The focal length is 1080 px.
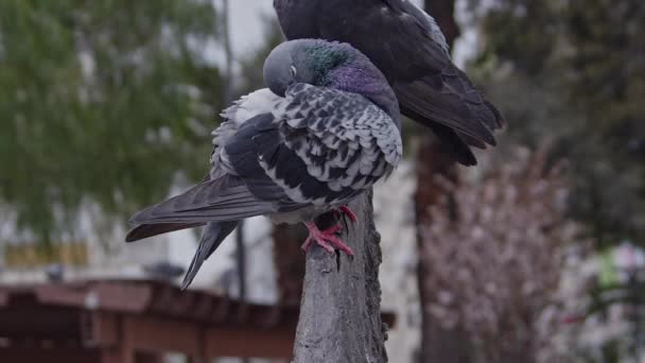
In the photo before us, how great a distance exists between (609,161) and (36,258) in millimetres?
8682

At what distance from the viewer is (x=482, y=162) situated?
53.6 feet

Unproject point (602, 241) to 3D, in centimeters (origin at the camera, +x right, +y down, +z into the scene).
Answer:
(451, 97, 1742)

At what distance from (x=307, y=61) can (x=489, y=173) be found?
39.3ft

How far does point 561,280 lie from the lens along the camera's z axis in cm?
1143

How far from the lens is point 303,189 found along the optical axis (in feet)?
9.10

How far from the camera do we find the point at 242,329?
8250mm

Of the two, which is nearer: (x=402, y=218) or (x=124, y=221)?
(x=124, y=221)

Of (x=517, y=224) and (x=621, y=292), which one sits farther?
(x=621, y=292)

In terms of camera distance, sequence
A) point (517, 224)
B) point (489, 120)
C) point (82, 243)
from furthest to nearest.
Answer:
1. point (82, 243)
2. point (517, 224)
3. point (489, 120)

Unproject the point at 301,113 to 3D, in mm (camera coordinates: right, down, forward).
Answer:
(-53, -174, 2748)

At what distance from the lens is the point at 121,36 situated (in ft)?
43.9

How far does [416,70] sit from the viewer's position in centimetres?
364

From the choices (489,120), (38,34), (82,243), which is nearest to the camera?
(489,120)

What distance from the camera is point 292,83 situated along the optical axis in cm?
285

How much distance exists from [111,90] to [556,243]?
567 centimetres

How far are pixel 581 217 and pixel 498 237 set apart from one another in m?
6.35

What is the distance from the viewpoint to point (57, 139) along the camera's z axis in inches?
499

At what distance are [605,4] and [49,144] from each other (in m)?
9.17

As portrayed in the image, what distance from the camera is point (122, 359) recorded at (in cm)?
717

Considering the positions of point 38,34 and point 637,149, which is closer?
point 38,34

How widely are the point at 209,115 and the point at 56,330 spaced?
21.4 ft

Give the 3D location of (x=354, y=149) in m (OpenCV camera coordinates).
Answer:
(0.08, -0.08, 2.78)
